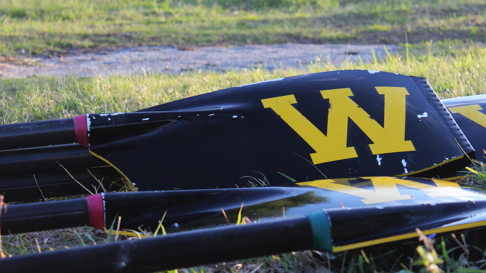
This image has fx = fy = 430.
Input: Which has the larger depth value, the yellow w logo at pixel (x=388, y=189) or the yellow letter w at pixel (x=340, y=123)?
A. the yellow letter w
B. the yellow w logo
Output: A
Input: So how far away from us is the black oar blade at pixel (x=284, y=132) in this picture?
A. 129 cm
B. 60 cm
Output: B
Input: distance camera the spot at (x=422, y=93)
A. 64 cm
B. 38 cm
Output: A
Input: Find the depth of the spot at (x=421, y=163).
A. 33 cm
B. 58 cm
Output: B
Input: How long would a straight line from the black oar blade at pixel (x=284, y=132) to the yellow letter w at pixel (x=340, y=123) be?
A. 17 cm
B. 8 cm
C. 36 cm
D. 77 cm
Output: B
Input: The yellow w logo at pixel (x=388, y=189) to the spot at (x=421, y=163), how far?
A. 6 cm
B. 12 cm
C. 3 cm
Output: B
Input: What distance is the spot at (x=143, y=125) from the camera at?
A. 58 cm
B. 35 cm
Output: A
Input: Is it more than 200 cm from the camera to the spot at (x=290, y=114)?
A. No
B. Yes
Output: A
